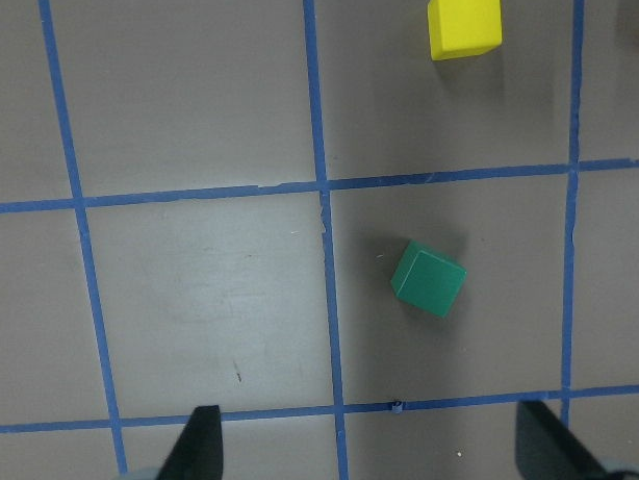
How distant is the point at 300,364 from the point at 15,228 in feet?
1.032

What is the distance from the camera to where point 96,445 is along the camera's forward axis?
1.724ft

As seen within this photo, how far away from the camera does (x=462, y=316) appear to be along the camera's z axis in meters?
0.490

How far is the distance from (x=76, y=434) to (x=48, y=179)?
274 mm

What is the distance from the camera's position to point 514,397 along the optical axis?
50.8cm

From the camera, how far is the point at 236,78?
17.63 inches

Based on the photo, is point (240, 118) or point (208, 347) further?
point (208, 347)

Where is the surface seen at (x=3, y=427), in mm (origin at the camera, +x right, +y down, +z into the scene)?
(-340, 202, 523)

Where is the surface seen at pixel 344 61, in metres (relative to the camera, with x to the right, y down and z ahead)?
(0.023, -0.163, 0.443)

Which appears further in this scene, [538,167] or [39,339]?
[39,339]

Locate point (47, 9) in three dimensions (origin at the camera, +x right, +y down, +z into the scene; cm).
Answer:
(-24.6, -20.8, 43.8)

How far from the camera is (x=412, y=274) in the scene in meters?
0.432

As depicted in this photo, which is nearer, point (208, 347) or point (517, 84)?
point (517, 84)

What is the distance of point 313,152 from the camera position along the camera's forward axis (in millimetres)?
460

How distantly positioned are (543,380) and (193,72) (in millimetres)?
468

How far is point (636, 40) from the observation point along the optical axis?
0.435m

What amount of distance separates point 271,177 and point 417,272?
0.165m

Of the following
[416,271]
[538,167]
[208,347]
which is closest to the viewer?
[416,271]

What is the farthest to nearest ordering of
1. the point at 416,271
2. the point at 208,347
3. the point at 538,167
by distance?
the point at 208,347 → the point at 538,167 → the point at 416,271

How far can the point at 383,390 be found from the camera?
509mm

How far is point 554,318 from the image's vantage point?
0.489 metres

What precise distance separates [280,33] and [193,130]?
120mm

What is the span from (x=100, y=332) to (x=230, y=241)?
168mm
